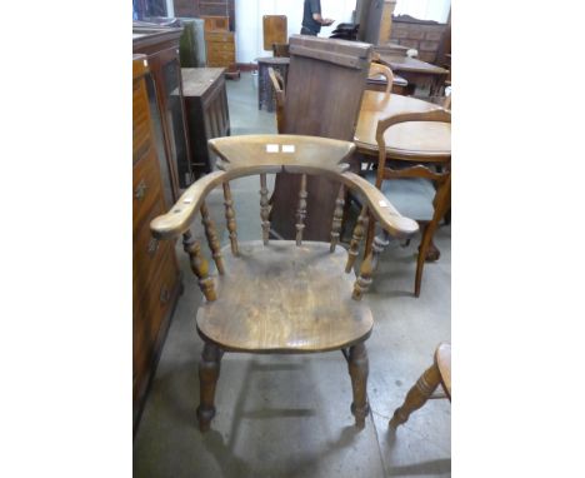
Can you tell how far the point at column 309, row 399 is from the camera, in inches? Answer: Approximately 48.4 inches.
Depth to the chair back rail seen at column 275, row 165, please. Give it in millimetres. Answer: Somewhere near 1088 millimetres.
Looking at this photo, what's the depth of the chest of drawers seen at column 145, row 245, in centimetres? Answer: Around 111.1 centimetres.
